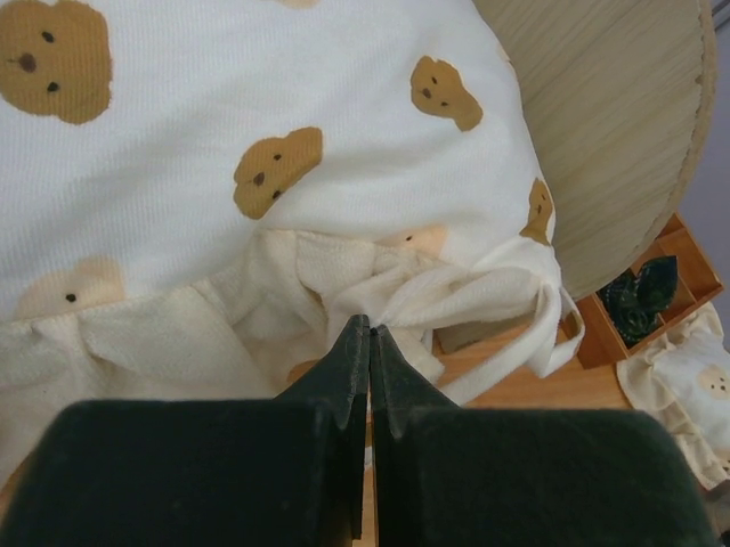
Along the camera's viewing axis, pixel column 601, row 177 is 233 mm out.
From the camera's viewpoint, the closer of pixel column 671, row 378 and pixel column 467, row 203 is pixel column 467, row 203.
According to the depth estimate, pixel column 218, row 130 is 133 mm from the camera.
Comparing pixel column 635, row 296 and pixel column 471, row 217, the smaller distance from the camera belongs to pixel column 471, row 217.
